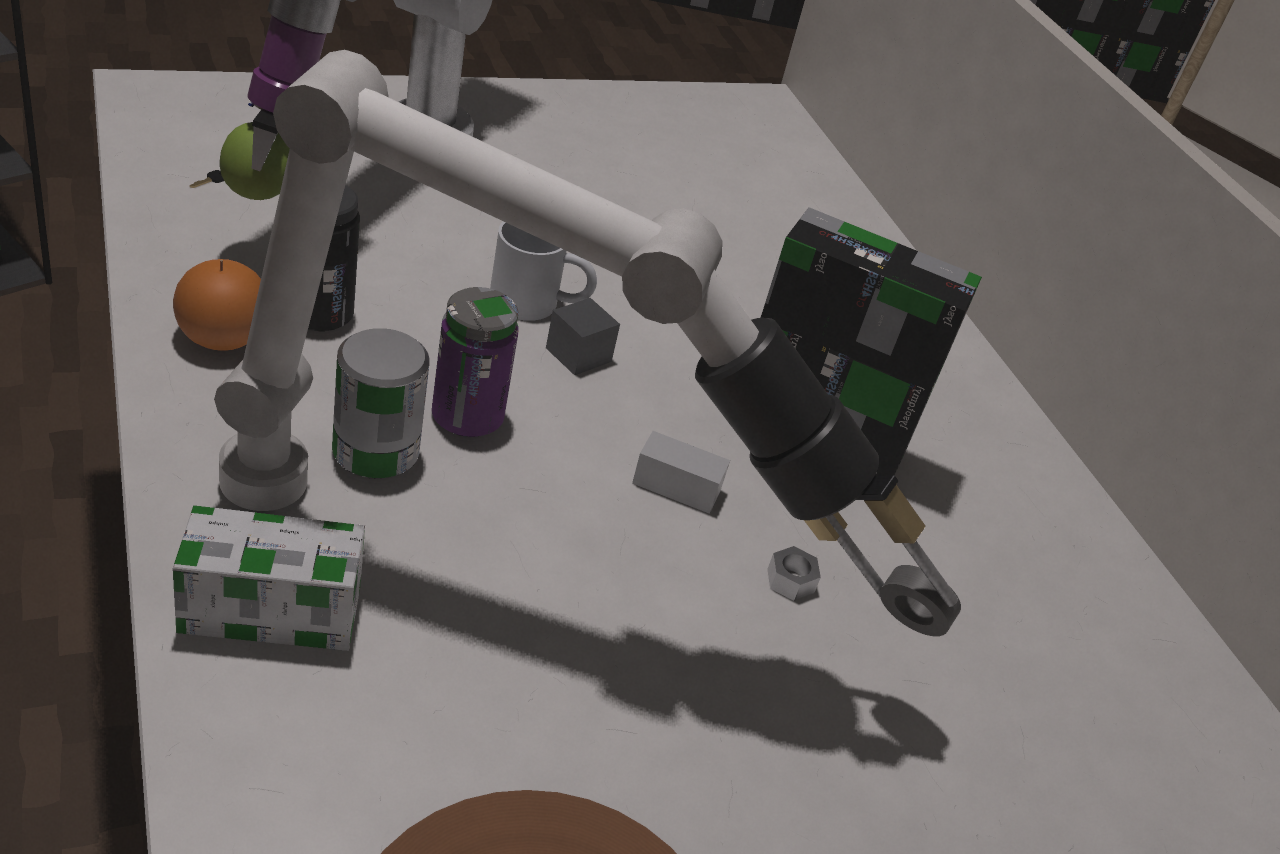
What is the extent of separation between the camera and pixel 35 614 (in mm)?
1839

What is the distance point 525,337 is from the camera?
1.307 metres

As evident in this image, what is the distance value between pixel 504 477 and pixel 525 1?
2768 millimetres

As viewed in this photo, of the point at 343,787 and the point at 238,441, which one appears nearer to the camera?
the point at 343,787

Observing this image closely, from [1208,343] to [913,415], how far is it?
0.264 metres

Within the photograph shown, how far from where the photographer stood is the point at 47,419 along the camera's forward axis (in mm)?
2119

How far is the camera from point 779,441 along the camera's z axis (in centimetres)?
87.9

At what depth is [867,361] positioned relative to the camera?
3.838ft

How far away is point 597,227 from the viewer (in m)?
0.838

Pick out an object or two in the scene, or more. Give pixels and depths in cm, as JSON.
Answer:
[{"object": "box", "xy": [268, 578], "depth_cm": 92.9}, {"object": "key", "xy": [210, 177], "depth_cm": 140.3}]

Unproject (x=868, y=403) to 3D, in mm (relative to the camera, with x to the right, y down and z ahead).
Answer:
(206, -21, 1194)

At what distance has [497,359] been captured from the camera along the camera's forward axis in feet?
3.690

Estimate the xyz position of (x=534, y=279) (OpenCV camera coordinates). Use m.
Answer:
(-0.103, -0.144, 1.295)

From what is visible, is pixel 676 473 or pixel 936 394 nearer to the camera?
pixel 676 473

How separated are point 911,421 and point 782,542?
0.528 feet

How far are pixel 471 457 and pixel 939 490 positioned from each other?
44.1 cm

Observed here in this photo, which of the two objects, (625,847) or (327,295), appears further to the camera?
(327,295)

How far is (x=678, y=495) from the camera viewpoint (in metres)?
1.168
